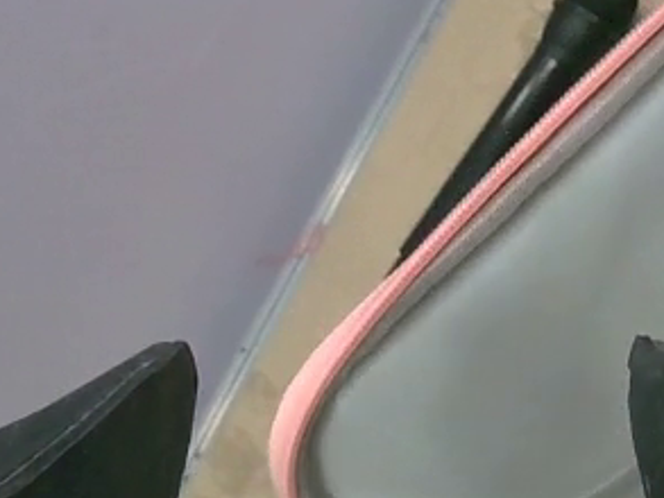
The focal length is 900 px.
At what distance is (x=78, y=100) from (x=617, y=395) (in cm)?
43.6

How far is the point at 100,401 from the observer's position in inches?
4.51

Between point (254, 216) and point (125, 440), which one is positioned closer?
point (125, 440)

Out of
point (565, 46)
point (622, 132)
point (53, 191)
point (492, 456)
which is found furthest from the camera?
point (53, 191)

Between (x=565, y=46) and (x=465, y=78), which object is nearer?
(x=565, y=46)

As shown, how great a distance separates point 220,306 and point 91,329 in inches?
4.04

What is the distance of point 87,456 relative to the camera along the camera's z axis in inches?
4.16

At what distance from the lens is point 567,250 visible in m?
0.205

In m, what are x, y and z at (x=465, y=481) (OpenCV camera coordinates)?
(0.034, 0.059, 0.225)

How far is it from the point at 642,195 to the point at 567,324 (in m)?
0.036

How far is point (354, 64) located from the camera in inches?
27.22

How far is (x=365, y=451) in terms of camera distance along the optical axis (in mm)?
219

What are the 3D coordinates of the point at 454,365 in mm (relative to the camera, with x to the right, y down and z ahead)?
(30, 28, 213)

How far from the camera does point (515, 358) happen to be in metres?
0.214

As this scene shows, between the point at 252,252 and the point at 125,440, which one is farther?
the point at 252,252

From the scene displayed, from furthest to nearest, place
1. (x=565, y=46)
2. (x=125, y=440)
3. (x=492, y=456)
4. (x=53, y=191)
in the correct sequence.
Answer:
(x=53, y=191)
(x=565, y=46)
(x=492, y=456)
(x=125, y=440)

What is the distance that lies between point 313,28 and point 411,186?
144 mm

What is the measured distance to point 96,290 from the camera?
0.626m

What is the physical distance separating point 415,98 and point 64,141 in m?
0.239

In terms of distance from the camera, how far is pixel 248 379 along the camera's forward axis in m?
0.652

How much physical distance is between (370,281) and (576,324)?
1.297 ft

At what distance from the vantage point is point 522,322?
0.210m

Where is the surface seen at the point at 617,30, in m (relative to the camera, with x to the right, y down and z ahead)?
(0.170, -0.130, 0.518)
